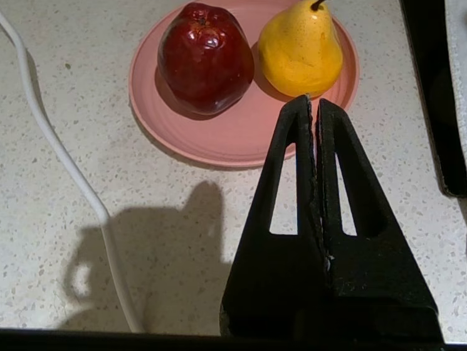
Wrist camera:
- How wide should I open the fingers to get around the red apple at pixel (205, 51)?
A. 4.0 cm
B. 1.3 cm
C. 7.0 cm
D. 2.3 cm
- C
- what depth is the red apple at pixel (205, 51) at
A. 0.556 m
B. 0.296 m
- B
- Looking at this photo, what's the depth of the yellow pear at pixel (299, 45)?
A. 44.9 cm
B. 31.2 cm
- B
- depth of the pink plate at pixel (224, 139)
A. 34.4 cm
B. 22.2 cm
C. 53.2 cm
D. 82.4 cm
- A
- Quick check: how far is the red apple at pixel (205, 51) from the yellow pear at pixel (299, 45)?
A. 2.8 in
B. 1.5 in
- A
